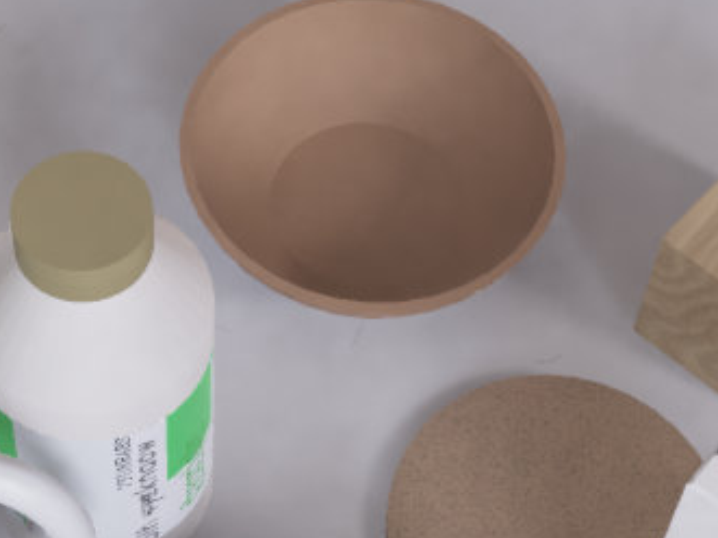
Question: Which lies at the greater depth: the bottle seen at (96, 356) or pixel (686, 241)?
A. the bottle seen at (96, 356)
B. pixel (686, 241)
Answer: B.

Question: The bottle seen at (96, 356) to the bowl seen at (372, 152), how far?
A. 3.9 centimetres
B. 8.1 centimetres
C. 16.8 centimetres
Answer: C.

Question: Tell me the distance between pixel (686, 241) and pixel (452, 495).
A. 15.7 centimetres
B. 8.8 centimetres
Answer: B.

